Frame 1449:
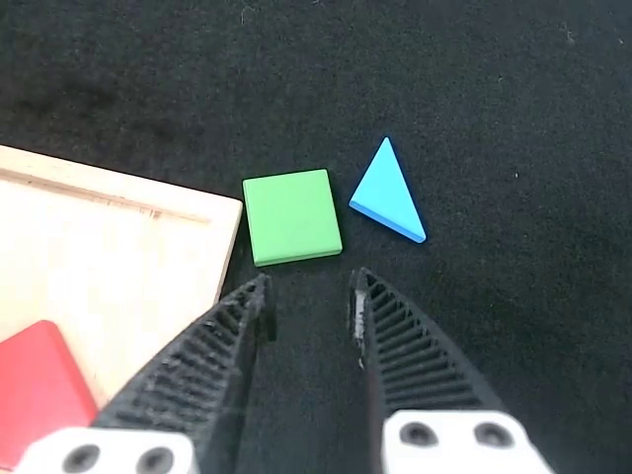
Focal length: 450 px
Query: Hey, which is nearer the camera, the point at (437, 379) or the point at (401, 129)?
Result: point at (437, 379)
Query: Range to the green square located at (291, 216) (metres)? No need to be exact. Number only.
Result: 0.18
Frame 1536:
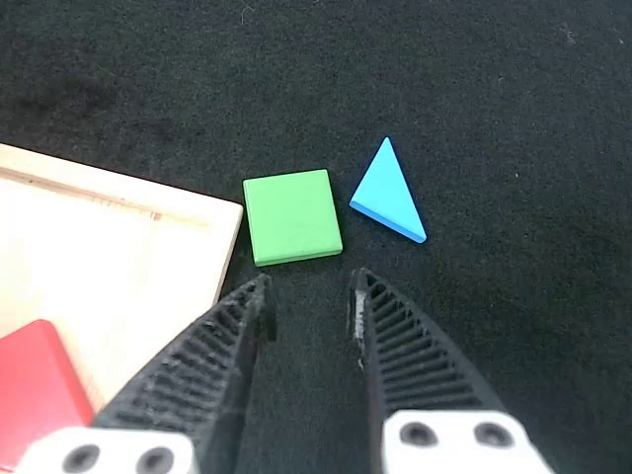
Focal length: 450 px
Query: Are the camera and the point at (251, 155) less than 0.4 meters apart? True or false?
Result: true
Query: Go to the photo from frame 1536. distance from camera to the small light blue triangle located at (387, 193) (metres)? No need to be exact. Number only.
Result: 0.19
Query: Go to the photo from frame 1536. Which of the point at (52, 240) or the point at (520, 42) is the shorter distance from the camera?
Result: point at (52, 240)
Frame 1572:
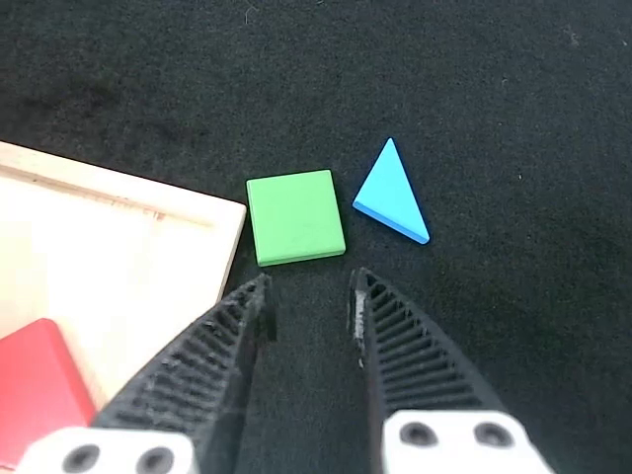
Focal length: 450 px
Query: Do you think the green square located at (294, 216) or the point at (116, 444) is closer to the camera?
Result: point at (116, 444)
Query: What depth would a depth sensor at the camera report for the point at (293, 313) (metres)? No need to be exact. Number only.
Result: 0.18
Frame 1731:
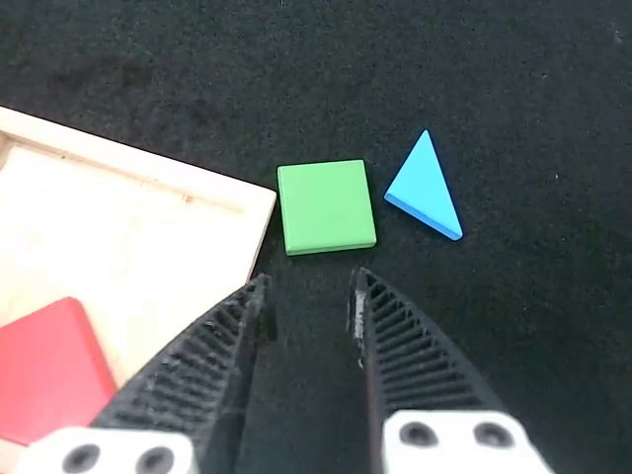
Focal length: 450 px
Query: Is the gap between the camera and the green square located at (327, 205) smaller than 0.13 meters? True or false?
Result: false
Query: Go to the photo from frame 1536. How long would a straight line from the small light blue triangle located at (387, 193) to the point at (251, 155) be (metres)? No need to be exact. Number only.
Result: 0.06
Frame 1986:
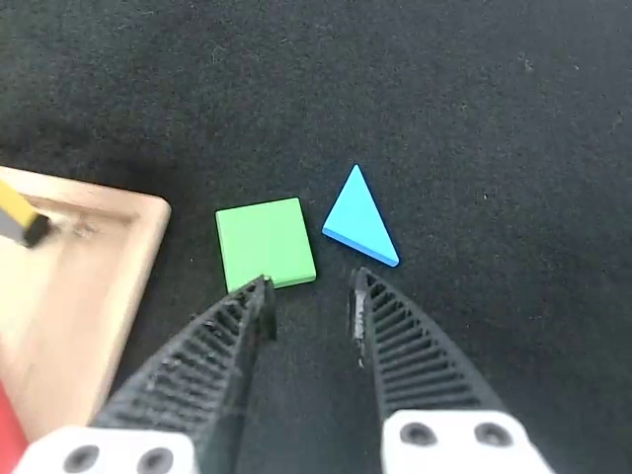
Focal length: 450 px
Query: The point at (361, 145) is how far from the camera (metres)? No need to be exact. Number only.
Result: 0.21
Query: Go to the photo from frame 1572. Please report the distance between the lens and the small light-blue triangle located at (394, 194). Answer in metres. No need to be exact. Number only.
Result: 0.19
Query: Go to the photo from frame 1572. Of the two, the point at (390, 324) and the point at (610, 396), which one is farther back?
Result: point at (610, 396)
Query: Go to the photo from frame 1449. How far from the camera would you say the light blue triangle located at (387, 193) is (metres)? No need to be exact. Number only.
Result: 0.19
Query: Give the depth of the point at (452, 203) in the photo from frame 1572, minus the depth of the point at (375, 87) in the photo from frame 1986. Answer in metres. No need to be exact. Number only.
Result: -0.03
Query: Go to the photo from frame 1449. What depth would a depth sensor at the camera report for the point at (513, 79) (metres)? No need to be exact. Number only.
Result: 0.22
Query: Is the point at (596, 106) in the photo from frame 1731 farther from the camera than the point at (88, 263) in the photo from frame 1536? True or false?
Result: true
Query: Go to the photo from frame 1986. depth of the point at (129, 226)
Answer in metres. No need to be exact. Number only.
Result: 0.19
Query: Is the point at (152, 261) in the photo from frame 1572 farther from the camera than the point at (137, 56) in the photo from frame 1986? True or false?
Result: false
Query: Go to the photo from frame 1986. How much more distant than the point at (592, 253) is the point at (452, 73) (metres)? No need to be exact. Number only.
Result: 0.04
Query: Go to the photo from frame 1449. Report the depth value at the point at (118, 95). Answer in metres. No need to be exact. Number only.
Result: 0.20
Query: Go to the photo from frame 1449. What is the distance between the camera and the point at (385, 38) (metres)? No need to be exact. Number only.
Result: 0.22
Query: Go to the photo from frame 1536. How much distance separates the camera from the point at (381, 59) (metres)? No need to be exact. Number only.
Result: 0.22
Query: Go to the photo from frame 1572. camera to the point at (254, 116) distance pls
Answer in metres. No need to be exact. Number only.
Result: 0.20
